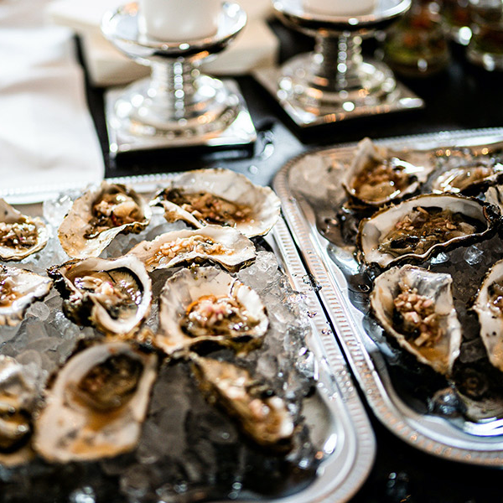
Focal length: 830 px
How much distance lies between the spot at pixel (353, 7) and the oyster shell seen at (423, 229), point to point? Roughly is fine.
Looks like 263 millimeters.
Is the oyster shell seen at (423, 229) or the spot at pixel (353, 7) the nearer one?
The oyster shell seen at (423, 229) is closer.
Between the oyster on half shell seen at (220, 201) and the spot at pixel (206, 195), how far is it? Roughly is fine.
Approximately 12 millimeters.
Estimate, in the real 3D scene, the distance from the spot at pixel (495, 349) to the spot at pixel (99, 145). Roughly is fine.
Roughly 412 millimeters.
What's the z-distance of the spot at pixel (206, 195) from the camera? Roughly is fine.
I'd estimate 635 millimeters.
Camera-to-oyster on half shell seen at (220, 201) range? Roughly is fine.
Approximately 633 millimeters.
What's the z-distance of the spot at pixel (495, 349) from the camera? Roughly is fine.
Close to 514 millimeters.
